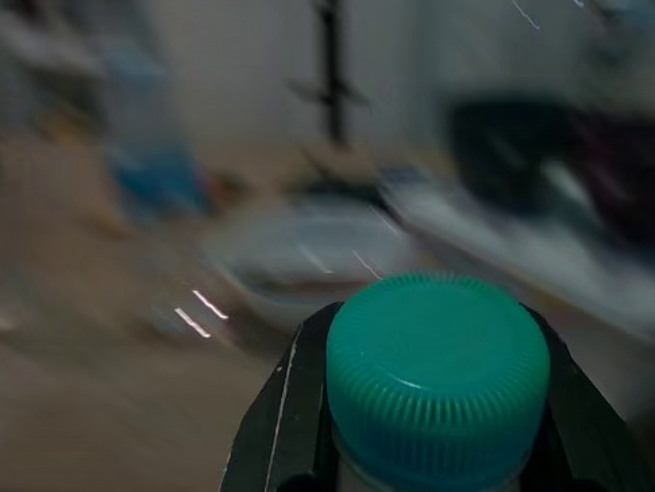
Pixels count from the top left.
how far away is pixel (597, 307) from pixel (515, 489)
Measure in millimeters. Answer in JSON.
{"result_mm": 215}
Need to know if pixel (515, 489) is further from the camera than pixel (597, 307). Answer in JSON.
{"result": false}
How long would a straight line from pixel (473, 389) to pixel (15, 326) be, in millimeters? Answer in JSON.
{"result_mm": 450}
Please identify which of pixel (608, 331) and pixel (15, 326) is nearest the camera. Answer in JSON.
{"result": "pixel (608, 331)"}
